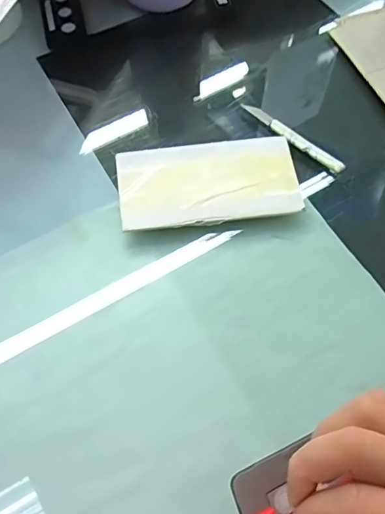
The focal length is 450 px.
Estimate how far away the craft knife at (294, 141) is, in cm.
40.4
